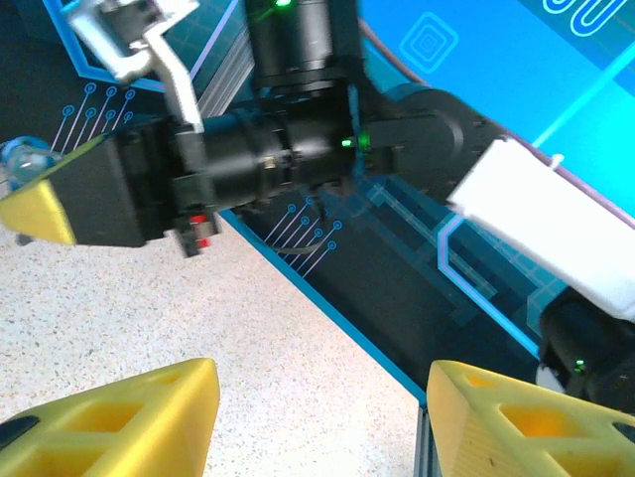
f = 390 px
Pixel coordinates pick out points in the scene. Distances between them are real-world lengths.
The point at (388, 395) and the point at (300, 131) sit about 57.3 cm from each other.
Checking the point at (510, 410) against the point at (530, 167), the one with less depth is the point at (510, 410).
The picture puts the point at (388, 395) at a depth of 67.5 cm.
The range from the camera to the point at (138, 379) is 7.8 cm.
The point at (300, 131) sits 23.4 cm from the camera.
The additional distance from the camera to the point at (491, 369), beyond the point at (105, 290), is 27.9 cm.
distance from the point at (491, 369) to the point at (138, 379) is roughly 78.5 cm
